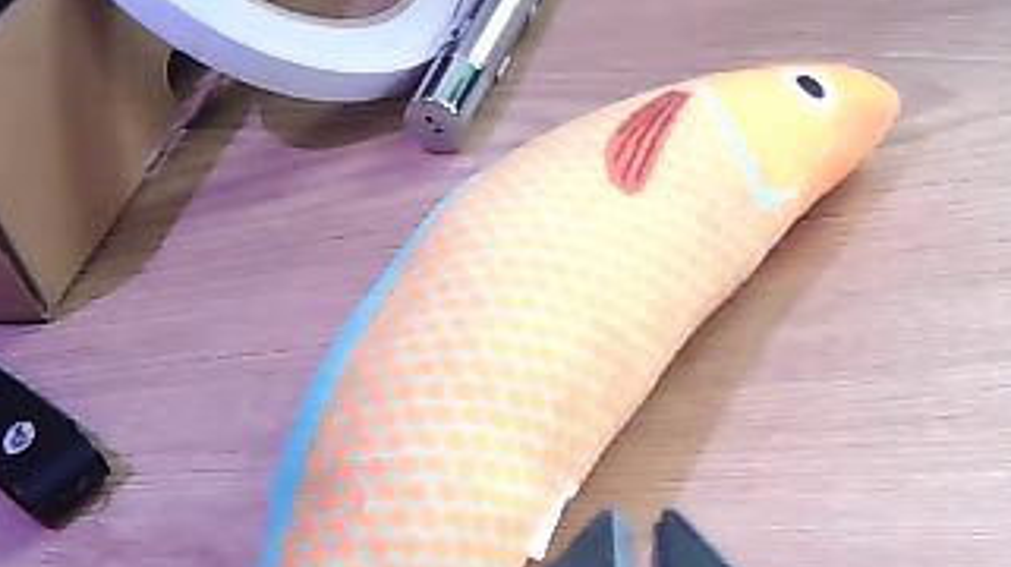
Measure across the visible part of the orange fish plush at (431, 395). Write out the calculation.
Actual span ≈ 5.1 cm
Edge pixels: (347, 327), (566, 503)
Span in pixels = √((566 - 347)² + (503 - 327)²) = 281 px
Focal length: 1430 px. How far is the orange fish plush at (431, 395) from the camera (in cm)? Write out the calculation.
Depth = focal length · actual span / span in pixels = 1430 · 5.1 / 281 = 26.0 cm
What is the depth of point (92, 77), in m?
0.378
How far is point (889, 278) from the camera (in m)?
0.310
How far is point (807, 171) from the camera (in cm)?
30.9
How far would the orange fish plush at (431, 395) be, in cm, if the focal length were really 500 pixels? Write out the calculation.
Depth = focal length · actual span / span in pixels = 500 · 5.1 / 281 = 9.1 cm
